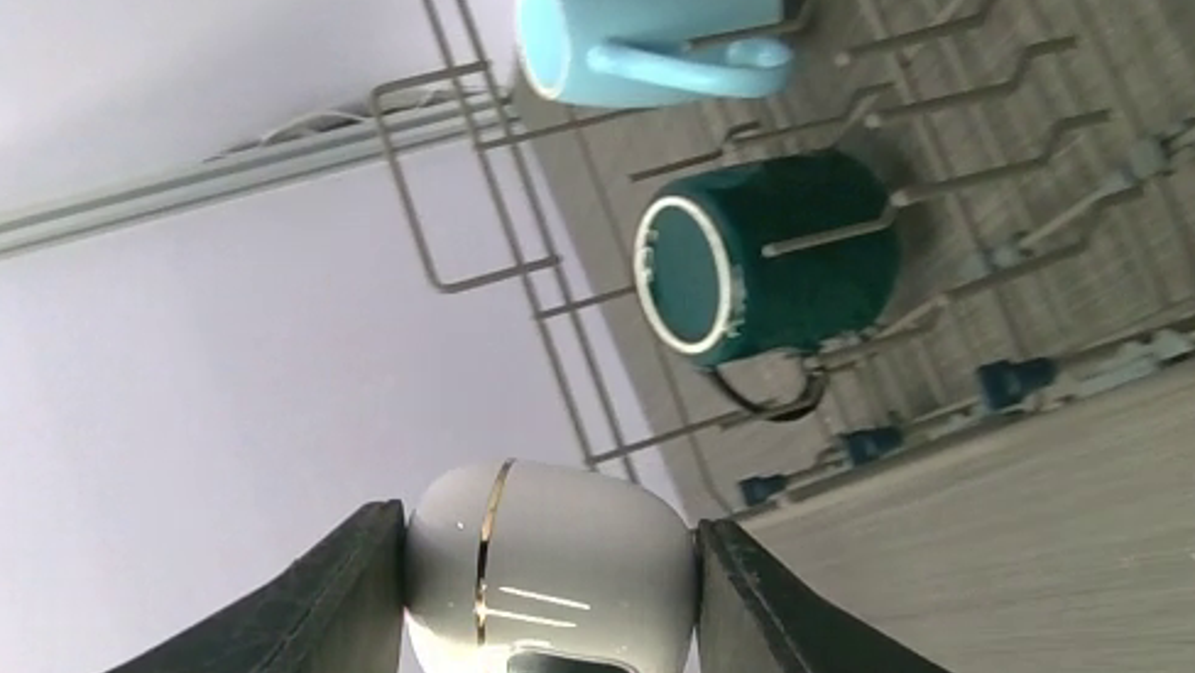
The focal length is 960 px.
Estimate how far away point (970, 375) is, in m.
0.440
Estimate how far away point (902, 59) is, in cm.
40.8
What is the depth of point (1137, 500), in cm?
37.6
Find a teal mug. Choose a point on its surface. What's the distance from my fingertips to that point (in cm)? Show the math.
Where the fingertips would meet: at (551, 545), depth ≈ 14.9 cm
Teal mug: at (618, 33), depth ≈ 41.3 cm
Forward = object depth - fingertip depth = 41.3 - 14.9 = 26.4 cm
Right of the fingertips ≈ 2.4 cm
Down from the fingertips ≈ -18.9 cm
Distance = √(forward² + right² + down²) = √(26.4² + 2.4² + (-18.9)²) = 32.6 cm
